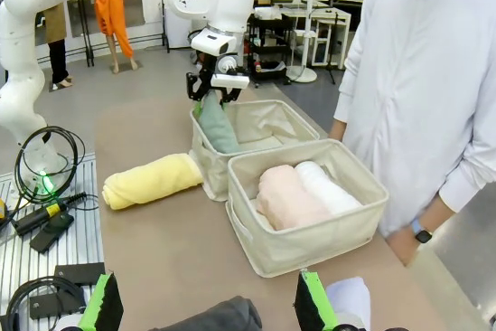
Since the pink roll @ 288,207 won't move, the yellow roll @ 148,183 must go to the right in the image to meet it.
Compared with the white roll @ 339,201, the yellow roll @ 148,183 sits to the left in the photo.
